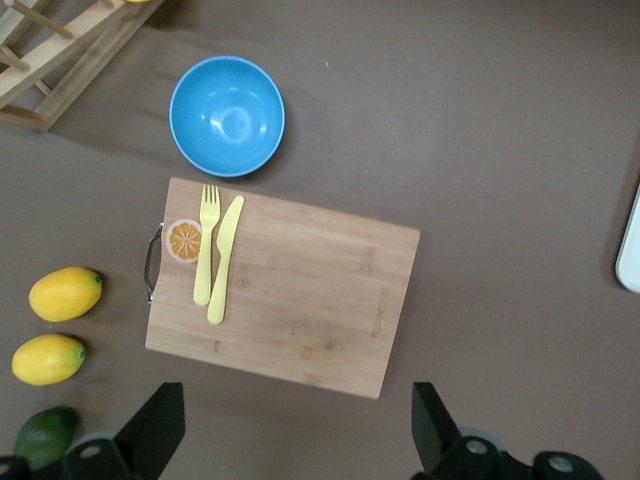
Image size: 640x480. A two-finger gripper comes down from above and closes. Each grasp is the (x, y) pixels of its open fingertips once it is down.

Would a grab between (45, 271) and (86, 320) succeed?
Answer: Yes

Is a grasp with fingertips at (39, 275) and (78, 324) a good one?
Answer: Yes

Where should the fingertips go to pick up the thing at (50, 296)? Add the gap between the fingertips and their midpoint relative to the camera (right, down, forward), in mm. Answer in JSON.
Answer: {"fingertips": [[57, 262], [84, 322]], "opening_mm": 85, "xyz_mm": [-330, 63, 502]}

